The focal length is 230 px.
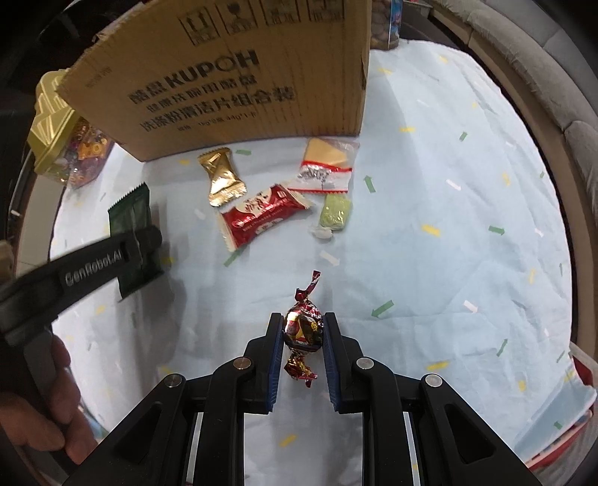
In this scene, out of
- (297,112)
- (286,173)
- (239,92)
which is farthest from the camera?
(286,173)

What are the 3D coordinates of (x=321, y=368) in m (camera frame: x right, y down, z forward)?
(0.013, 0.074, 0.140)

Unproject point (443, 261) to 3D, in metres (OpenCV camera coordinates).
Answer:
(0.100, 0.003, 0.142)

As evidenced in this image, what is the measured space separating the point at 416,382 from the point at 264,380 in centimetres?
5.5

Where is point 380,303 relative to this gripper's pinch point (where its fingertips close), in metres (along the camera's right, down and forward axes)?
(0.050, -0.006, 0.014)

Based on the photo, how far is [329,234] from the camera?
153mm

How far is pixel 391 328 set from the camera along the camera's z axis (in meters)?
0.139

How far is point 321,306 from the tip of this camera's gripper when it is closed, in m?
0.023

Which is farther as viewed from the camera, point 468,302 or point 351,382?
point 468,302

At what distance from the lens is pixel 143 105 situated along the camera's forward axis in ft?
0.380

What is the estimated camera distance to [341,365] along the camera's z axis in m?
0.077

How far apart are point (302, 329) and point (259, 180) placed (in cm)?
11.8

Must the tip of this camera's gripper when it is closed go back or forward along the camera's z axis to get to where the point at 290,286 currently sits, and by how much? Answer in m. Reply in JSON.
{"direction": "forward", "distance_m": 0.025}

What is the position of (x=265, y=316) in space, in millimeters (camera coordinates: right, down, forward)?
(-25, 40, 152)

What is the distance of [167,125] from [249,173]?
8.8 centimetres

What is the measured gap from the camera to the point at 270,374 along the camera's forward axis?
7.3cm

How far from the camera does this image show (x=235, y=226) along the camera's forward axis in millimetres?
149

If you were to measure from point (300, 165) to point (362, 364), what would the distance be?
0.143 m

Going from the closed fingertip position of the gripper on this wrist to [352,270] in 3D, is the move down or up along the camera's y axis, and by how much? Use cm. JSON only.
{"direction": "up", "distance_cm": 2.8}

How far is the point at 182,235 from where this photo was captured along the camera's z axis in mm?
174

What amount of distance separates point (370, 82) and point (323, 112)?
0.336 feet

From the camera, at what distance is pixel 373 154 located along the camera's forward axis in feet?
0.542

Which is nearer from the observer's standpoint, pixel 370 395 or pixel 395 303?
pixel 370 395

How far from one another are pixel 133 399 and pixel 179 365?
0.090 m

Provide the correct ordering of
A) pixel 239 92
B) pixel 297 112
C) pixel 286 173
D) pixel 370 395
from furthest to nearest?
1. pixel 286 173
2. pixel 297 112
3. pixel 239 92
4. pixel 370 395

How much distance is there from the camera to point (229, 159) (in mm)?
175

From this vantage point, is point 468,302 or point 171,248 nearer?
point 468,302
